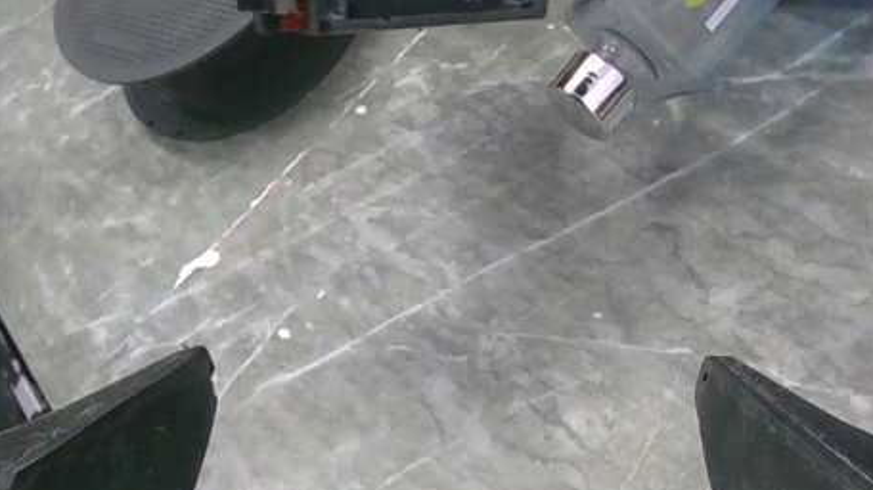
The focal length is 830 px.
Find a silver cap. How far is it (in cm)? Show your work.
Position in the image: (588, 92)
Edge pixels: (561, 71), (623, 119)
Size in the image = sqrt((623 - 561)^2 + (119 - 71)^2) = 78 px
True size ≈ 3.3 cm
Distance from the camera = focal length * true size / size in the image = 830 * 3.3 / 78 = 35.1 cm
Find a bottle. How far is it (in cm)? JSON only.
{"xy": [678, 4], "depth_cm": 33.3}
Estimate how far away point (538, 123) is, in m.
0.45
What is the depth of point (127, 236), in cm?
52.6
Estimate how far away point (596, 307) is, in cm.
39.4
